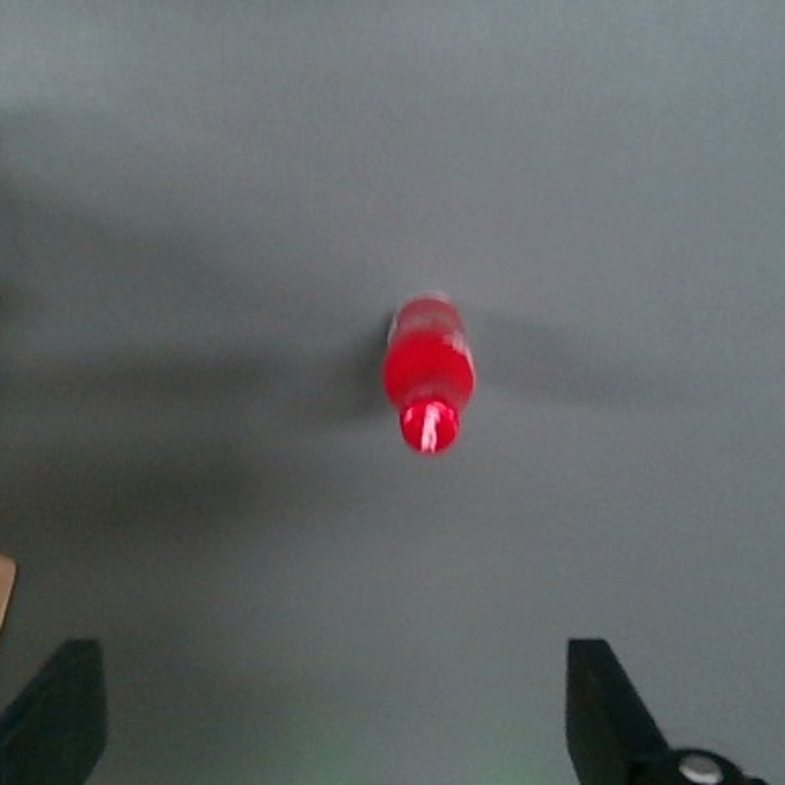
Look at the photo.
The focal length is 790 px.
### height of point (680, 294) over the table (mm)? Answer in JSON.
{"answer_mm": 0}

